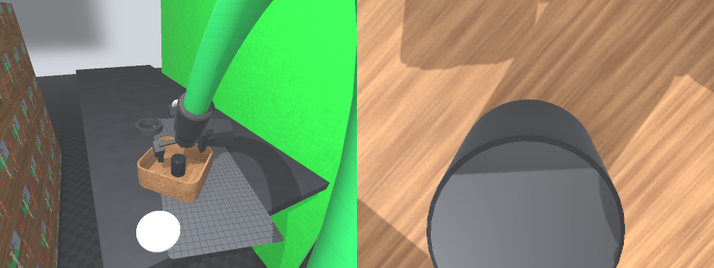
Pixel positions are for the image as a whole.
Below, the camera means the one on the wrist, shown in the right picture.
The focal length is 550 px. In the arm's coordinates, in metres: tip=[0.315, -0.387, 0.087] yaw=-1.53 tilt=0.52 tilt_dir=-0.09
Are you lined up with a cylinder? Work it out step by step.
Cylinder: pixel (525, 216)
Where the gripper would land: (567, 212)
Error right in the image ≈ -0.009 m
Error up in the image ≈ -0.001 m
Image right, in the arm's axes = (cos(yaw), sin(yaw)) = (cos(-1.53), sin(-1.53)) = (0.041, -0.999)
Image up, in the arm's axes = (-sin(yaw), cos(yaw)) = (0.999, 0.041)
Move = error right × image right + error up × image up = -0.009 × (0.041, -0.999) + (-0.001) × (0.999, 0.041) = (-0.001, 0.009) m
Goal = tip + move = (0.315, -0.387) + (-0.001, 0.009) = (0.314, -0.378) m
Length of the move = √((-0.001)² + 0.009²) = 0.009 m
Lined up (within 0.02 m)? 0.009 < 0.02, so yes
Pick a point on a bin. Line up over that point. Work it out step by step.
Bin: pixel (580, 15)
Where the gripper would land: (567, 212)
Error right in the image ≈ 0.006 m
Error up in the image ≈ 0.042 m
Image right, in the arm's axes = (cos(yaw), sin(yaw)) = (cos(-1.53), sin(-1.53)) = (0.041, -0.999)
Image up, in the arm's axes = (-sin(yaw), cos(yaw)) = (0.999, 0.041)
Move = error right × image right + error up × image up = 0.006 × (0.041, -0.999) + 0.042 × (0.999, 0.041) = (0.042, -0.004) m
Goal = tip + move = (0.315, -0.387) + (0.042, -0.004) = (0.357, -0.391) m
Length of the move = √(0.042² + (-0.004)²) = 0.042 m
Lined up to begin with (within 0.02 m)? 0.042 ≥ 0.02, so no
